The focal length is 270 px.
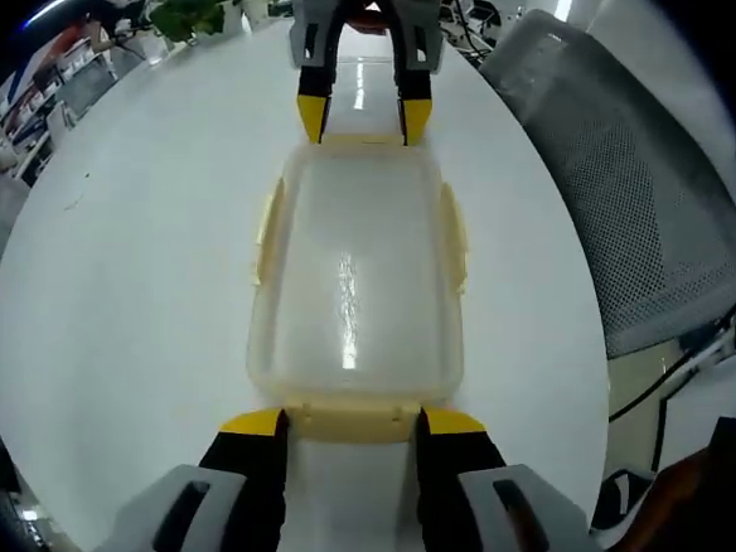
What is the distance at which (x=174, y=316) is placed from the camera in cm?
13.4

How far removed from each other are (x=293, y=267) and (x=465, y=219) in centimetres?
11.3

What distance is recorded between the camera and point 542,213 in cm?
17.5

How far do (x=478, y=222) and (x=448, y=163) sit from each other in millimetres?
58

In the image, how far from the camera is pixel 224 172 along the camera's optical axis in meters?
0.183

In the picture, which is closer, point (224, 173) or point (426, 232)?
point (426, 232)

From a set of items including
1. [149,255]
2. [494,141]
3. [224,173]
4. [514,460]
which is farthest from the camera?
[494,141]

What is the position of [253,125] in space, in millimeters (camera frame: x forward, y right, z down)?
(210, -108, -145)

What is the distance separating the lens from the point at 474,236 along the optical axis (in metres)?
0.162

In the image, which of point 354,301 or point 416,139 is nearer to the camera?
point 354,301

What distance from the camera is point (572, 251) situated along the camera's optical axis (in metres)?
0.162

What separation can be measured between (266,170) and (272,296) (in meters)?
0.104

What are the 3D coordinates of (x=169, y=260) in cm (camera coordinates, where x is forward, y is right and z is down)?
(15.0, -13.9, -1.2)

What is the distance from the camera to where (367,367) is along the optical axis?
122 mm

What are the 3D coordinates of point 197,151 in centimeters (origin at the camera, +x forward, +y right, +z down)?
(19.7, -16.2, -12.0)

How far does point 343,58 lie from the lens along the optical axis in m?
0.285

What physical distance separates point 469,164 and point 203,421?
0.255 meters

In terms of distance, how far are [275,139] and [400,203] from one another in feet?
0.429

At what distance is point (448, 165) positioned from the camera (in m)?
0.188

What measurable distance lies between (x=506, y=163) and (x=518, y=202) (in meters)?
0.046

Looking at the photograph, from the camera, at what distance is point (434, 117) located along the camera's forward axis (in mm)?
218

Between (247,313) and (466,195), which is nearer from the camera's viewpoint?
(247,313)

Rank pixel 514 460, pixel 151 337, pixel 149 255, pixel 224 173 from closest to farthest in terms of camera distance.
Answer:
pixel 514 460 → pixel 151 337 → pixel 149 255 → pixel 224 173
